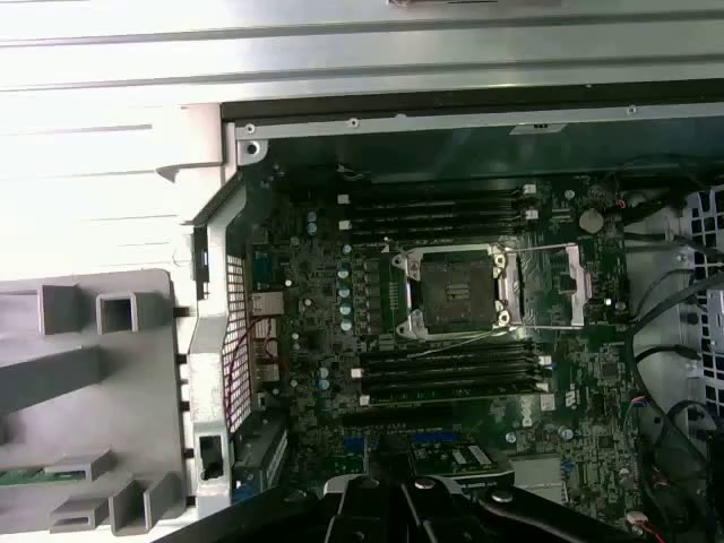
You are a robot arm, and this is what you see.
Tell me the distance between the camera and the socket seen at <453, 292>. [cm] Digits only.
36.2
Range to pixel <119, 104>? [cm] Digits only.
38.3
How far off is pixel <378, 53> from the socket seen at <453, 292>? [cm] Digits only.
21.6
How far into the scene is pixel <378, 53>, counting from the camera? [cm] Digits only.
38.8
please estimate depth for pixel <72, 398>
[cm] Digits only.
36.9
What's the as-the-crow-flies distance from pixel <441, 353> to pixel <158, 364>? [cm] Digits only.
23.4
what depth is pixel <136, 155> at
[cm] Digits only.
38.2
